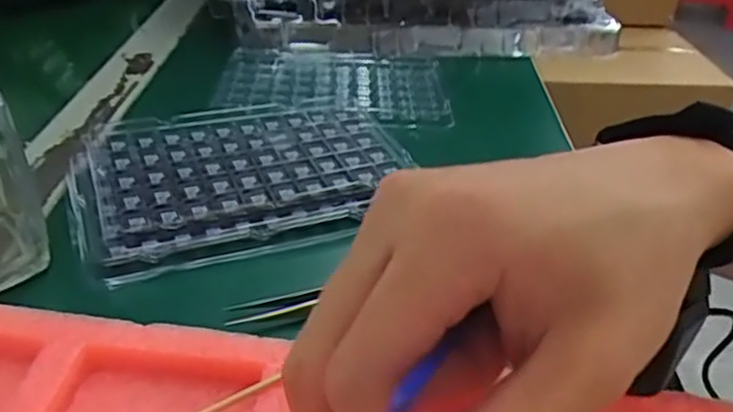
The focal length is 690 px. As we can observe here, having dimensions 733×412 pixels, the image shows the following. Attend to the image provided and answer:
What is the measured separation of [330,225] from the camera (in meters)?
0.356

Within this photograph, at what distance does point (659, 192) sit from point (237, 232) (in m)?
0.210

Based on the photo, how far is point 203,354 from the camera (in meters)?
0.247

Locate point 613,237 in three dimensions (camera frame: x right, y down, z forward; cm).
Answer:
(6.2, 0.8, 17.3)

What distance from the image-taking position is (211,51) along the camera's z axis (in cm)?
57.1

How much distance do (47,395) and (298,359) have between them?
11.3 cm

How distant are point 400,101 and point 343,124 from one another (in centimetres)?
8.1

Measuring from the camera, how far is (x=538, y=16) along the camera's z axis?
1.977 feet

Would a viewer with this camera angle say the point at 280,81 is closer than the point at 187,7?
Yes

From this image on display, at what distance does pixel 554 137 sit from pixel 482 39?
0.458ft

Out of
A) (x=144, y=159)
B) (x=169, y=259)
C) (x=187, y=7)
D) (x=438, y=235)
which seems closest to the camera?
(x=438, y=235)

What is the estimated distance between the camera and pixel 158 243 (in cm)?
32.9

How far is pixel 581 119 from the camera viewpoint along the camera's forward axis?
183.5 centimetres

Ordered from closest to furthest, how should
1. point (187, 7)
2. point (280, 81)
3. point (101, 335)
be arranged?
point (101, 335), point (280, 81), point (187, 7)

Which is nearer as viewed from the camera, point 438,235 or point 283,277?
point 438,235

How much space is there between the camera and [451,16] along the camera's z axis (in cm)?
59.1

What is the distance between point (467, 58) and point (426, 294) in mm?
459

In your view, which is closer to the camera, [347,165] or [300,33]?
[347,165]

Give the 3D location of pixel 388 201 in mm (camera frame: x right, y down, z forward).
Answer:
(6, -1, 179)

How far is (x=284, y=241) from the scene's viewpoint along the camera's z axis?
0.348 metres

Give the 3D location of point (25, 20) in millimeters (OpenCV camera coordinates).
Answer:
(-326, -178, 664)

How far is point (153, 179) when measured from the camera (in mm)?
371

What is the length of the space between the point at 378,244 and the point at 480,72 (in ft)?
1.426
